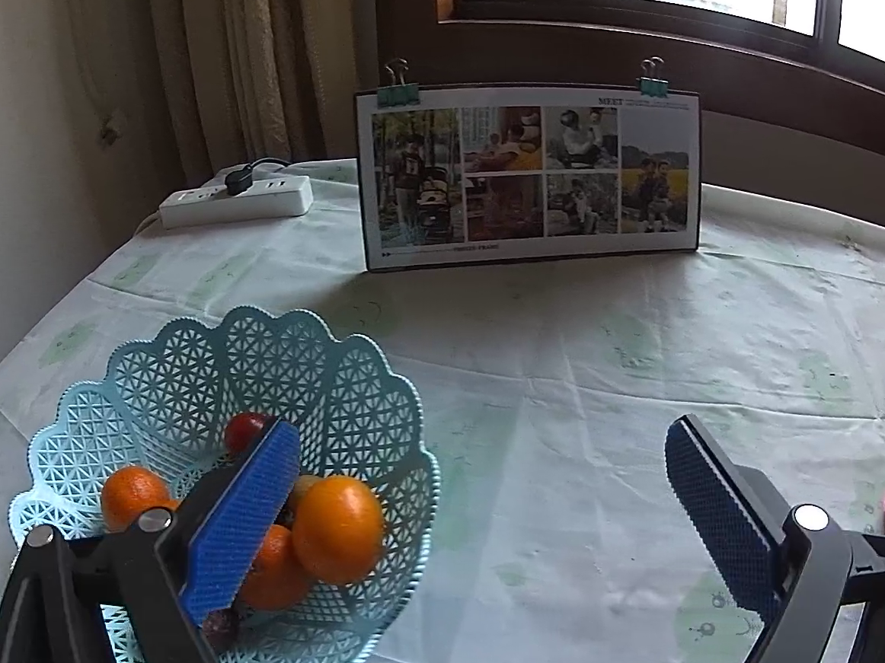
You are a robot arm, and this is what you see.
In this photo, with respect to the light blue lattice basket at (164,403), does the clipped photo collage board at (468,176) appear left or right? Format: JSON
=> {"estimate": "right"}
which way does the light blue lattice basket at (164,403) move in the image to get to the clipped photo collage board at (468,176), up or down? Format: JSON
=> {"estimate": "up"}
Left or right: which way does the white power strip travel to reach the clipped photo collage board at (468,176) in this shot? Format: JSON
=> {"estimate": "right"}
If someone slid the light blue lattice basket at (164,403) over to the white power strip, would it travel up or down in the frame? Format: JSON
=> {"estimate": "up"}
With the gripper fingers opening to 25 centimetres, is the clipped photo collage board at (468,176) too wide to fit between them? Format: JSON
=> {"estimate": false}
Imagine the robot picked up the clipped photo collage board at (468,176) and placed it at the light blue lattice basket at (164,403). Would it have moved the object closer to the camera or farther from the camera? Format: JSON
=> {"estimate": "closer"}
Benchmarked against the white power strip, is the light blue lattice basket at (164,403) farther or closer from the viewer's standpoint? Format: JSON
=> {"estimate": "closer"}
